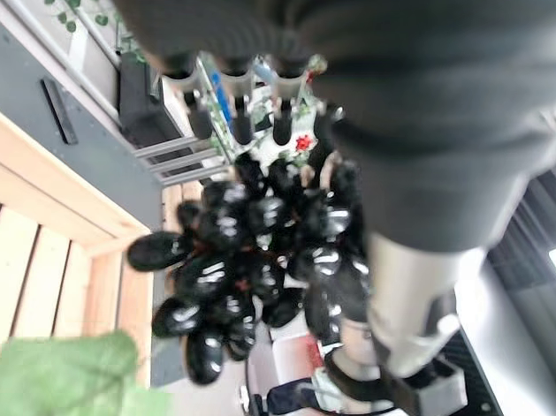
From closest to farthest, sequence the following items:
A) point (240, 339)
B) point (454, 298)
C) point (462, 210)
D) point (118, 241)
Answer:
point (462, 210) < point (454, 298) < point (240, 339) < point (118, 241)

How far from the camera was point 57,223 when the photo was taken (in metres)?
0.460

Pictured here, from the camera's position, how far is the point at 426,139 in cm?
5.4

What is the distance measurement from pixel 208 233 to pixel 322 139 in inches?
3.45

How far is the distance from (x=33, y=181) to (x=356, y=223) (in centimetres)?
45.0

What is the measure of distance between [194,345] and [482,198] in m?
0.100

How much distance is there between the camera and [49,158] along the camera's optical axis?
0.364m

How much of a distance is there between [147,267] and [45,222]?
18.25 inches

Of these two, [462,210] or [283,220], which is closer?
[462,210]

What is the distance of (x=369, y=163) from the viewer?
0.064 meters

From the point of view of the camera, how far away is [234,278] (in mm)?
114

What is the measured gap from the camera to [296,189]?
5.42 inches

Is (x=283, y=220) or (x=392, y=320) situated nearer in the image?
(x=392, y=320)

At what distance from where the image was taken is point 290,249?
12.8 cm

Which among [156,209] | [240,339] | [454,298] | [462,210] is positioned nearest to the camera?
[462,210]

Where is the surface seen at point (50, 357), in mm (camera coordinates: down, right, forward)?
(56, -85, 101)

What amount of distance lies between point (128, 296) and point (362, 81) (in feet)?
1.772

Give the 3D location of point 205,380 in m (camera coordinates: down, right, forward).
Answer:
(0.062, -0.026, 0.097)

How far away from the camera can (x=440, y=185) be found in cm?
5.8

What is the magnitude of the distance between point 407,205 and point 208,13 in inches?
2.51

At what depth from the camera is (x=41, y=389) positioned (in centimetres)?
9.4

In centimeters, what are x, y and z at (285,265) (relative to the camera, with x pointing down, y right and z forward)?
(2.7, 0.3, 12.8)

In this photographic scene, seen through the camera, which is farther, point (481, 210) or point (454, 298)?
point (454, 298)
